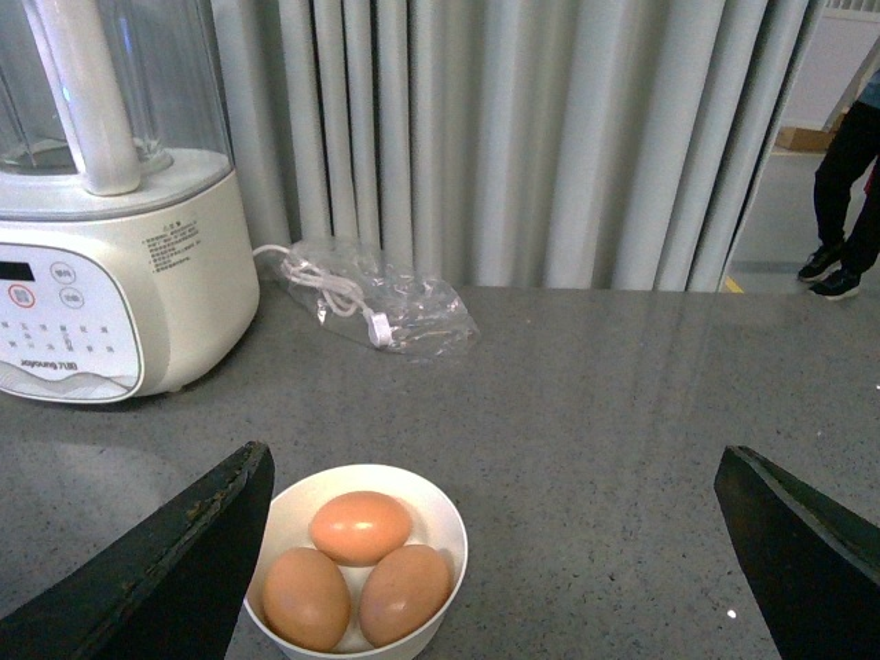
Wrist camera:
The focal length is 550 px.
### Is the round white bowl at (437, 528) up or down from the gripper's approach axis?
down

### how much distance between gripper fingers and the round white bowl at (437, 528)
roughly 0.234 m

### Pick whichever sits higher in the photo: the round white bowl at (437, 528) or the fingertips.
the fingertips

